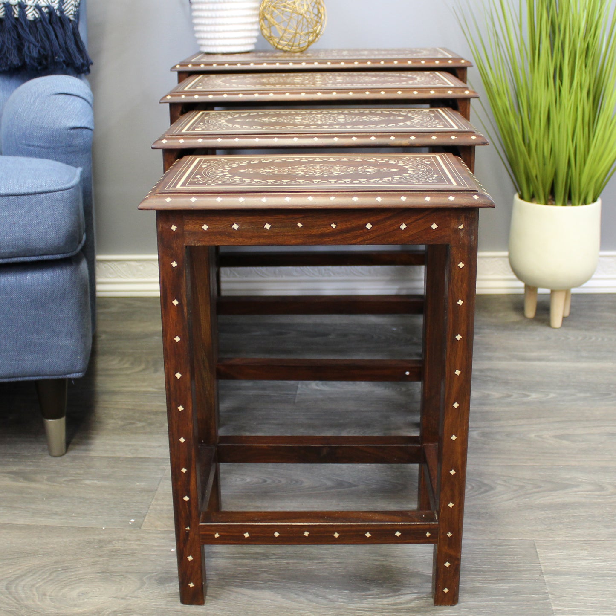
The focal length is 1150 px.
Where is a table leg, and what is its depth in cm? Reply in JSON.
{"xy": [455, 404], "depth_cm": 117.0}
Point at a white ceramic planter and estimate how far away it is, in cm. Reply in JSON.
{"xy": [553, 250], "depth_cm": 185.0}
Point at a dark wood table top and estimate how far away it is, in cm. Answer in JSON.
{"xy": [316, 183], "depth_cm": 113.0}
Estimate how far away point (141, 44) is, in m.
1.955
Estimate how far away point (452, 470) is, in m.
1.192
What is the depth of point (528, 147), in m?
1.837
